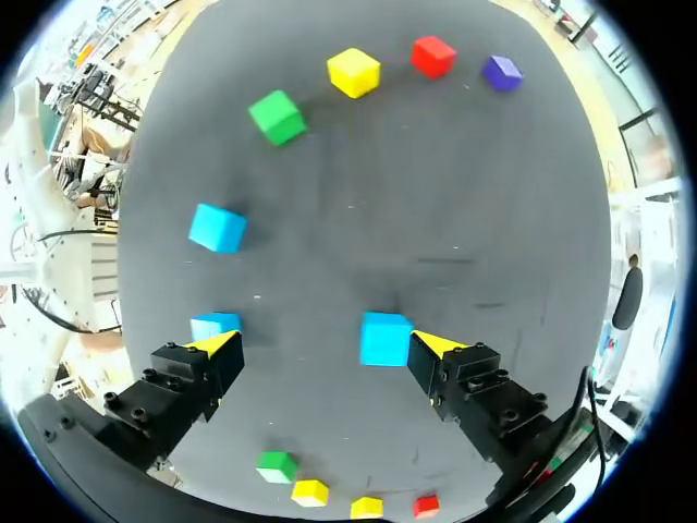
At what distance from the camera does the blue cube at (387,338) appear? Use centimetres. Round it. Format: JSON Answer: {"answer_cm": 13}
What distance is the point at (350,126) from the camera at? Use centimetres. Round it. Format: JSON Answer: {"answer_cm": 16}
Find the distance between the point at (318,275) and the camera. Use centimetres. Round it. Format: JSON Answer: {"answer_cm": 17}
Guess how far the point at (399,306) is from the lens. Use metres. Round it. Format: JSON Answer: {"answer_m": 0.16}
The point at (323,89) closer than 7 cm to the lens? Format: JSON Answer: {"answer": false}
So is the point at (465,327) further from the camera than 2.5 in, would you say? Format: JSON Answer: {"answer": true}
